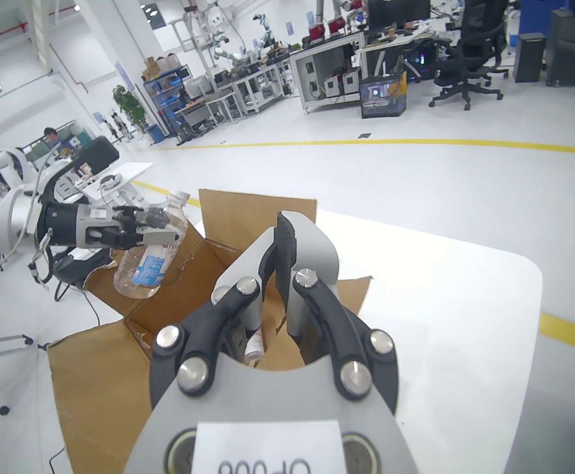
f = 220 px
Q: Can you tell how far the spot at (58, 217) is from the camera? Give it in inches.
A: Seen from the camera, the spot at (58, 217) lies at a depth of 9.9 inches.
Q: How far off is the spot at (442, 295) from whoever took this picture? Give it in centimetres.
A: The spot at (442, 295) sits 39.5 centimetres from the camera.
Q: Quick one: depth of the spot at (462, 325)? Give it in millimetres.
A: In camera coordinates, the spot at (462, 325) has a depth of 349 millimetres.
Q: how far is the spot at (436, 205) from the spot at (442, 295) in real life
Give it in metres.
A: Between the spot at (442, 295) and the spot at (436, 205), the distance is 1.232 metres.
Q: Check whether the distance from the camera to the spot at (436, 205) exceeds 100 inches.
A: no
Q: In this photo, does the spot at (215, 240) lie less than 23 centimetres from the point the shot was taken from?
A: no
